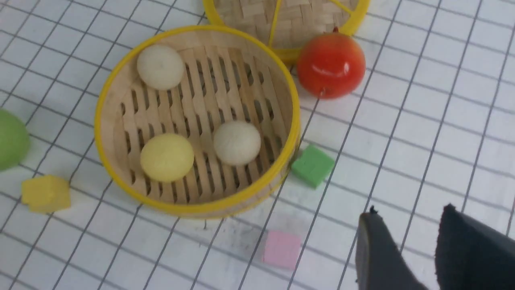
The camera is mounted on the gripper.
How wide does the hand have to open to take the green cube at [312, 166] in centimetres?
3.5

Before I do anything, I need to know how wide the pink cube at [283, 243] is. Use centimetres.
3.5

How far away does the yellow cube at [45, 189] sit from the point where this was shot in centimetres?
41.1

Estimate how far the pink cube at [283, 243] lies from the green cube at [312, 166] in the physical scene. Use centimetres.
8.7

